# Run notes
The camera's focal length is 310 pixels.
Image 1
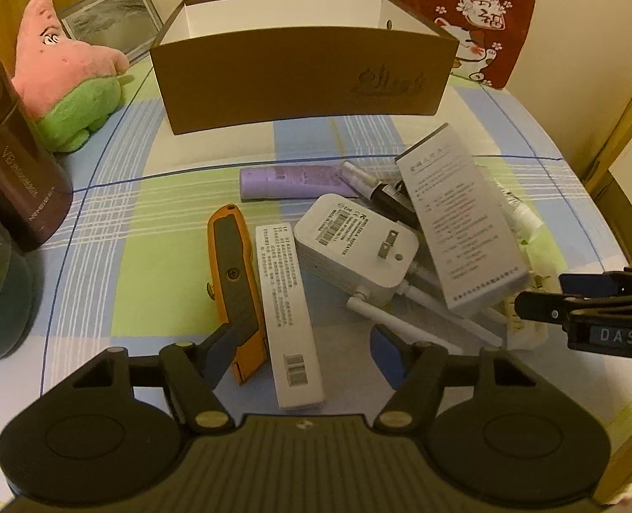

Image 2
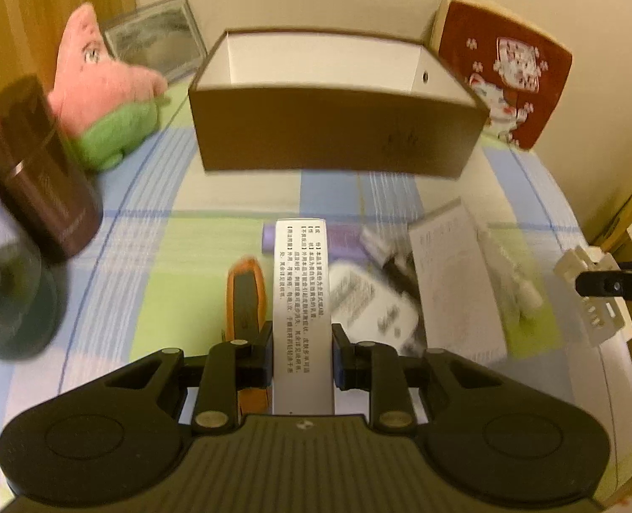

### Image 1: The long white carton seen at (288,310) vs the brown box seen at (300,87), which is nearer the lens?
The long white carton.

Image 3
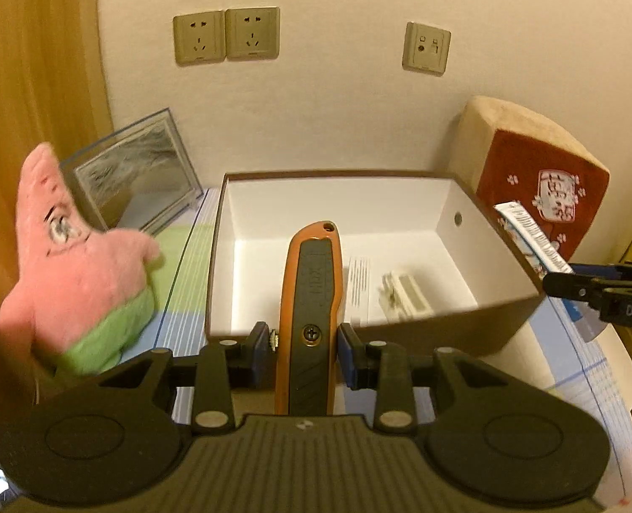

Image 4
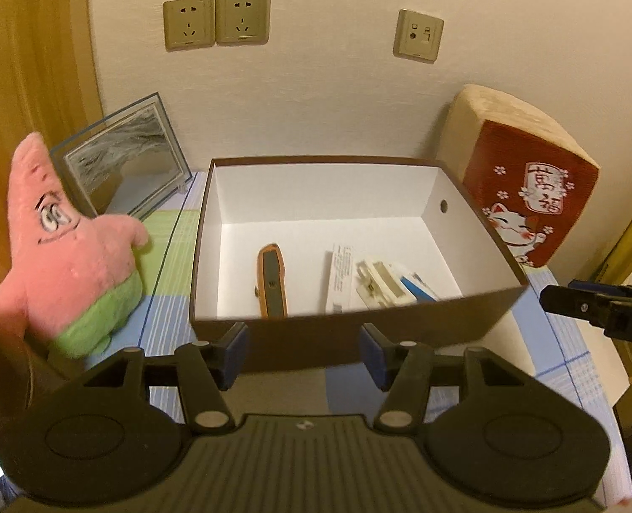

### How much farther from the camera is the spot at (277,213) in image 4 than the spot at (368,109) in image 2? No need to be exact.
167 millimeters.

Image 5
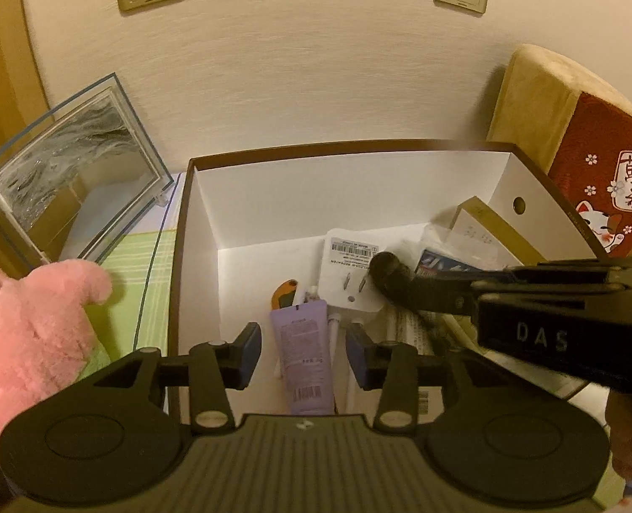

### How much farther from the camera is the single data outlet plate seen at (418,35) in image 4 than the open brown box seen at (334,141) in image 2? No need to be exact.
80 millimeters.

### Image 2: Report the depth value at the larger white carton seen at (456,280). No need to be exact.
Around 224 millimeters.

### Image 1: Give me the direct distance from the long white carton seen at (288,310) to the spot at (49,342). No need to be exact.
Around 216 millimeters.

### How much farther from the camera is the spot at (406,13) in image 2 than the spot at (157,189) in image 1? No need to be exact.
218 millimeters.

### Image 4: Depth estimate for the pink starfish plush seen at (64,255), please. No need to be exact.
Around 229 millimeters.

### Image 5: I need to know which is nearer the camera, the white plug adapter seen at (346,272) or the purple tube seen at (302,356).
The purple tube.

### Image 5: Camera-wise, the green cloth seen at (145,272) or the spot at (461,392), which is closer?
The spot at (461,392).

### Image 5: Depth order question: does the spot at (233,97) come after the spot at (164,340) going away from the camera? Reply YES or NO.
YES.

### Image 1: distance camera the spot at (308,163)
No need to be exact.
Around 311 millimeters.

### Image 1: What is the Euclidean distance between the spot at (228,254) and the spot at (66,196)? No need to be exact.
Around 218 millimeters.

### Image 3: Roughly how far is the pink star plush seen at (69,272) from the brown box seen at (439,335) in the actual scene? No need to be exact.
Around 349 millimeters.

